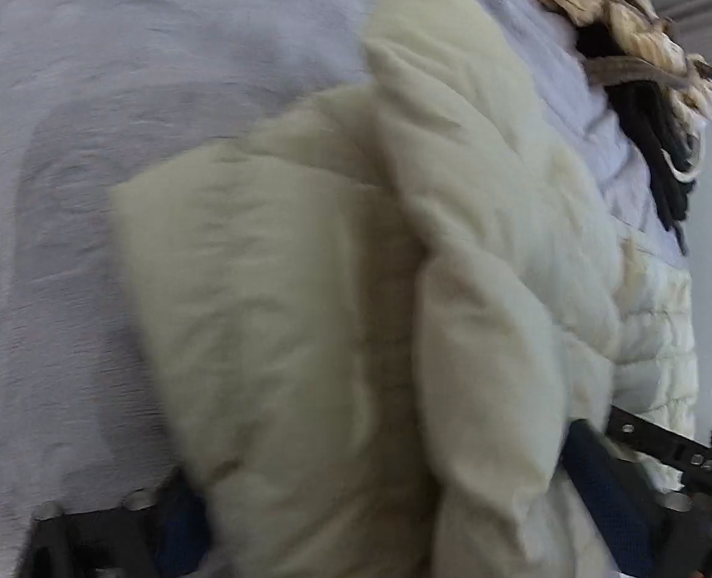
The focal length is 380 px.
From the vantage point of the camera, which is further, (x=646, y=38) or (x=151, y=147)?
(x=646, y=38)

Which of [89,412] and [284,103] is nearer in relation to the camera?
[89,412]

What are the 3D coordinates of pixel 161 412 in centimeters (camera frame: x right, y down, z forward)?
(-5.7, 3.3, 9.4)

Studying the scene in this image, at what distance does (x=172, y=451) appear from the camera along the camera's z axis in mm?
92

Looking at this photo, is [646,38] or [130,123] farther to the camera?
[646,38]

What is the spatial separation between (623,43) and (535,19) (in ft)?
0.564

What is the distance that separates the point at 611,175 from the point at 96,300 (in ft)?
1.424

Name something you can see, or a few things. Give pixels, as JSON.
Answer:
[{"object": "jacket", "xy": [344, 323]}, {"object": "bed", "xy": [97, 138]}]

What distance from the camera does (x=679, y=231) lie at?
63.2 centimetres

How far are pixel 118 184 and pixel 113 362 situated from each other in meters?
0.050

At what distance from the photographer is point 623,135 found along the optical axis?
44.5 centimetres

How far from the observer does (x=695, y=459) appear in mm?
136

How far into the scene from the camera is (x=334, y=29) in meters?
0.150

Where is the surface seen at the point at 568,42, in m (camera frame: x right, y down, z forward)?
(0.293, -0.375, 0.407)

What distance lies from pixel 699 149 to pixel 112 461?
3.139 ft

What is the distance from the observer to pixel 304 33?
5.51 inches

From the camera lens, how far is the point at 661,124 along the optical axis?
42.4 centimetres

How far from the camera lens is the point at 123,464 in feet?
0.270
